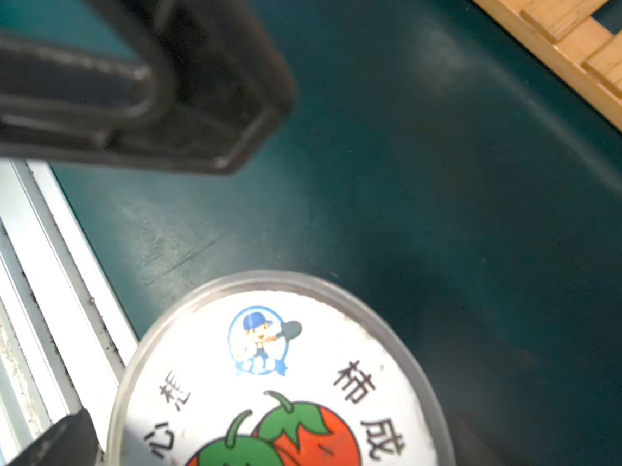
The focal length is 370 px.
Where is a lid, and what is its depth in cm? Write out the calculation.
Location: (283, 465)
Opposite edges: (112, 423), (444, 423)
Size in the image = 444 - 112 = 332 px
Real size ≈ 8.1 cm
Depth = focal length · real size / size in the image = 370 · 8.1 / 332 = 9.0 cm
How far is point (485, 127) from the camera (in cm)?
17.5
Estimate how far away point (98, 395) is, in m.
0.19
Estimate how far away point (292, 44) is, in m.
0.20
